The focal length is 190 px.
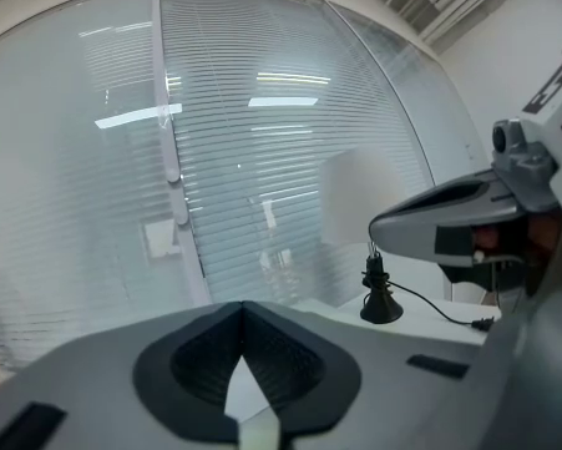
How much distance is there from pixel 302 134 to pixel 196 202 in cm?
35.4

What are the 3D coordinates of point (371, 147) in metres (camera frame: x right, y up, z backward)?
(0.165, 0.133, -0.313)

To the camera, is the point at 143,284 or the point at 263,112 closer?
the point at 143,284

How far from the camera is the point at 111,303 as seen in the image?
0.894ft

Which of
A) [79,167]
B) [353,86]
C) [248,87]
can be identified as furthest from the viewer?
[353,86]

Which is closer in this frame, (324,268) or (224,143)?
(224,143)

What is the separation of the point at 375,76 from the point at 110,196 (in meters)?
1.176

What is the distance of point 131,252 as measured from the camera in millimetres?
305

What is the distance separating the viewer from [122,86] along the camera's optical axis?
314mm

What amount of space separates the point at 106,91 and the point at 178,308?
592 millimetres

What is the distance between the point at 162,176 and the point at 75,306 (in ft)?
1.139

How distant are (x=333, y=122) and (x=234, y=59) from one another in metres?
0.382

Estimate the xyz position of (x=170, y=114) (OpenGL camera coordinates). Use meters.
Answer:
(-0.265, 0.277, -0.365)

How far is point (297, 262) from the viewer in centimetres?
46.1

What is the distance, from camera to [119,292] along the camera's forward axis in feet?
0.929

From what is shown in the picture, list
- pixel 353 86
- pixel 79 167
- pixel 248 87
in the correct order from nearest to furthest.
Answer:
pixel 79 167
pixel 248 87
pixel 353 86

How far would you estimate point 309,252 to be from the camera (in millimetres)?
478

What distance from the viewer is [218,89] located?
42.7 centimetres

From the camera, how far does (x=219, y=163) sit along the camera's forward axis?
0.408 metres

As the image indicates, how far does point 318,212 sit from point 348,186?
190mm

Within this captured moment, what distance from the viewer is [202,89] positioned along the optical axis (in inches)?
16.07

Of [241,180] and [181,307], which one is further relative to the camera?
[241,180]

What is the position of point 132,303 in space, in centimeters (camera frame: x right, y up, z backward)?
(-28.9, -16.8, -29.3)
